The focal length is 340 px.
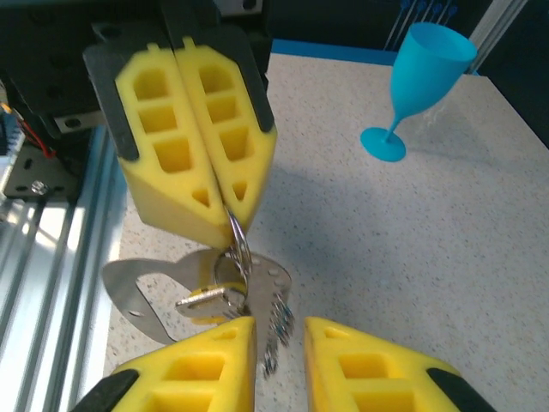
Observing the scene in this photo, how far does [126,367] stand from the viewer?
65 mm

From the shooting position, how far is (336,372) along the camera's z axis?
6.3 cm

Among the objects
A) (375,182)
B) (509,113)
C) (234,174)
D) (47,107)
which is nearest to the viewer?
(234,174)

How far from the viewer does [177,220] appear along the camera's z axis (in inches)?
4.13

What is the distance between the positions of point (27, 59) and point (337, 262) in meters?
0.329

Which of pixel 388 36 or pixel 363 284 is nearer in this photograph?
pixel 363 284

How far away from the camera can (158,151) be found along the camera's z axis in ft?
0.332

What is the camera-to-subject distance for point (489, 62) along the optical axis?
29.11 inches

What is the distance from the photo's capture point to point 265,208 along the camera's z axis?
40.6 cm

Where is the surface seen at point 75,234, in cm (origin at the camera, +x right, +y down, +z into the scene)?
(-20.5, 2.6, 34.0)

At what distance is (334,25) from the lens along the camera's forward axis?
0.671 meters

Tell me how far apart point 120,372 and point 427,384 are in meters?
0.056

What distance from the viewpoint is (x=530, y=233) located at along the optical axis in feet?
1.536

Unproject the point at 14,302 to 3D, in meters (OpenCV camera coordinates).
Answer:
(-0.230, 0.082, 0.292)

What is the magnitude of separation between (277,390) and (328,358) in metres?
0.258

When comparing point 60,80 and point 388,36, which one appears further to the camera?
point 388,36

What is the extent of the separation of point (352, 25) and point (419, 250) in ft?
1.641

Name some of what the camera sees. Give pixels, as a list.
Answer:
- keyring (127, 290)
